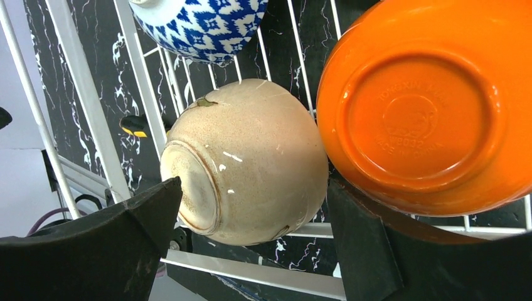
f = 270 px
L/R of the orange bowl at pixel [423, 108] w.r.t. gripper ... right
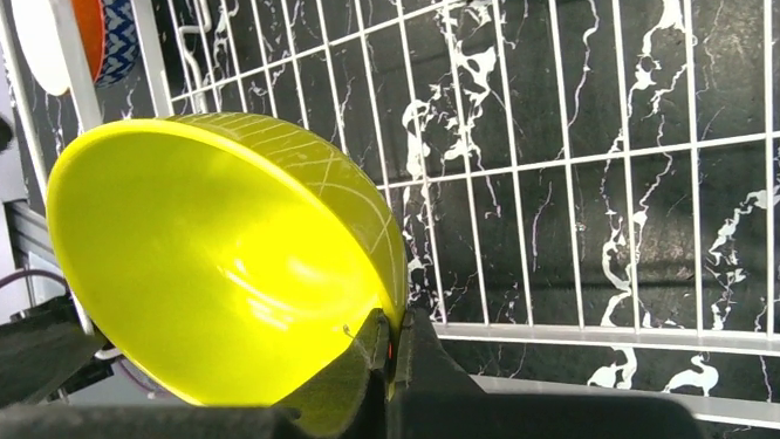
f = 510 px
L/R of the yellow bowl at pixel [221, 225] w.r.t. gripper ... left
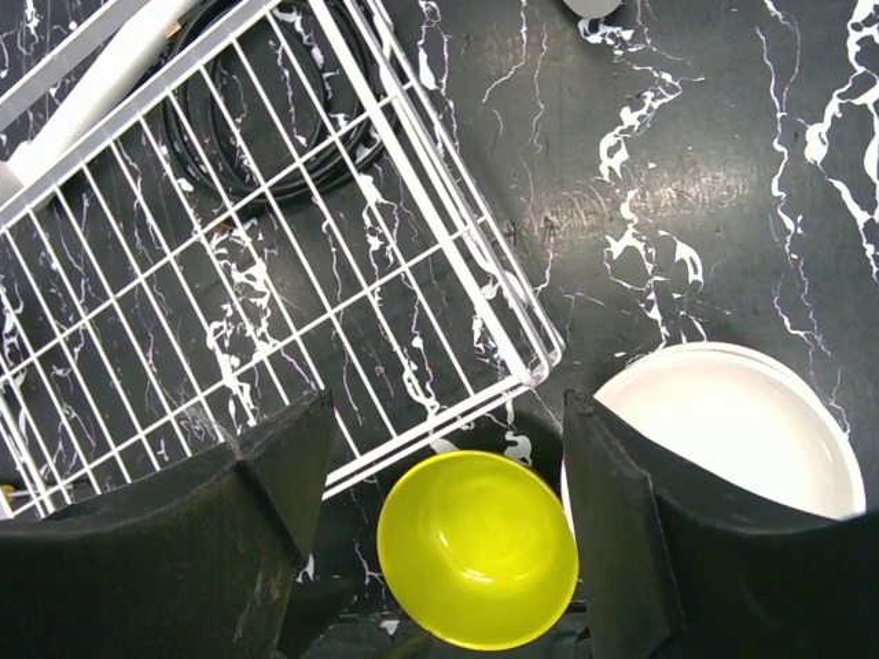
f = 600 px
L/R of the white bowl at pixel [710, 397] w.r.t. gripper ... right
